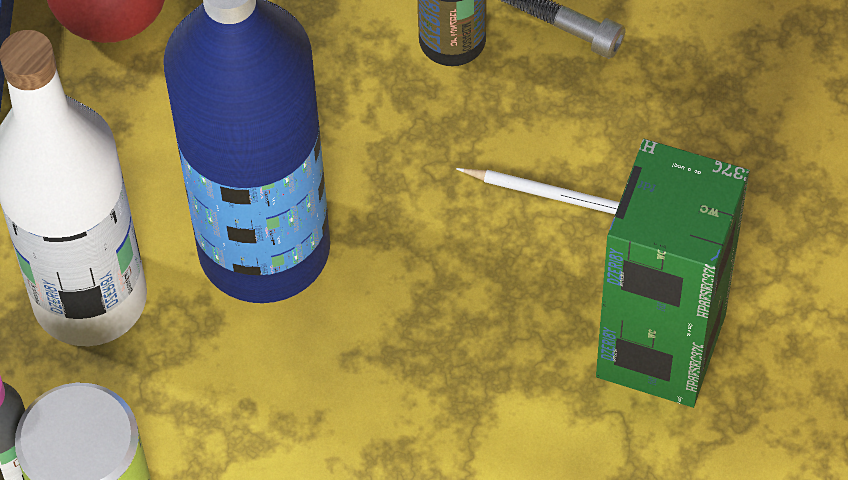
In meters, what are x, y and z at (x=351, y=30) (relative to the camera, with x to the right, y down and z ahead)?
(-0.050, -0.144, 2.011)

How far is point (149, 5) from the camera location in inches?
77.43

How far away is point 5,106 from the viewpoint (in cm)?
198.7

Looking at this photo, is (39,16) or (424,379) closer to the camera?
(424,379)

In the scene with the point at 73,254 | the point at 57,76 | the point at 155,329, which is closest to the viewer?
the point at 57,76

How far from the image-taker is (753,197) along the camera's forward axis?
6.379ft

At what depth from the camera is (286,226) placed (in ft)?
6.010

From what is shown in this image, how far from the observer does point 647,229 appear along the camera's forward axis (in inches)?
67.48

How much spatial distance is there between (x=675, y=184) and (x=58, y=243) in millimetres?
374

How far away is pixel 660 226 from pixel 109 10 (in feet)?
1.463

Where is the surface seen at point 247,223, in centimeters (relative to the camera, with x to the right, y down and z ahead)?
(-10.9, -1.0, 181.7)

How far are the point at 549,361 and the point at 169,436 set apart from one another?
249 mm

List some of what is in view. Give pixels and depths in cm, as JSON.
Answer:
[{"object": "bottle", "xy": [66, 203], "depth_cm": 173.6}, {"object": "pen", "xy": [544, 190], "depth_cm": 194.1}]

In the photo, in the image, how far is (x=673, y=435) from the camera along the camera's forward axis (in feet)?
6.117

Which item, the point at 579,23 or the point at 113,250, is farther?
the point at 579,23

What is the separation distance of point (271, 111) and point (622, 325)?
26.5 centimetres

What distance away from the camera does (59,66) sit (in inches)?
78.81

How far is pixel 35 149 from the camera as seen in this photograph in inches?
67.32
